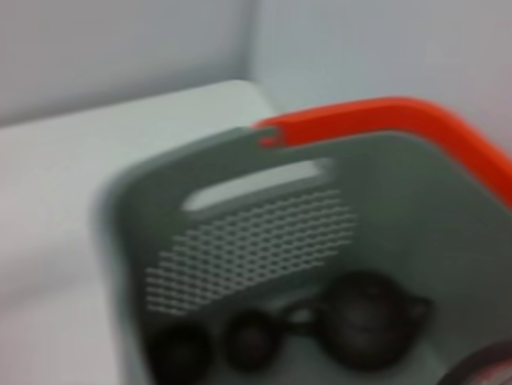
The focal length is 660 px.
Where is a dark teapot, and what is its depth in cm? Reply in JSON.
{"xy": [366, 322], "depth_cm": 49.6}
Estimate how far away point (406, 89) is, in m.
0.55
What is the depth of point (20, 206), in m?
0.60
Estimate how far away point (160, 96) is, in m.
0.74
